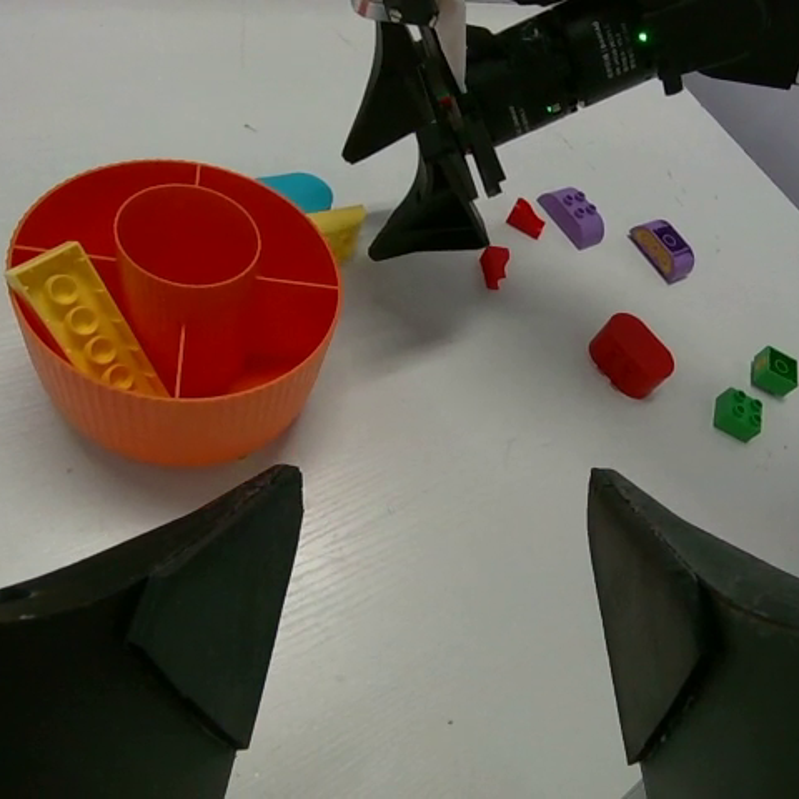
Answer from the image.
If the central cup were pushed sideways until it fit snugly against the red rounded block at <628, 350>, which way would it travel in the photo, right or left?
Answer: right
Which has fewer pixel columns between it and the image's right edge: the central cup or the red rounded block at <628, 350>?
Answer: the red rounded block
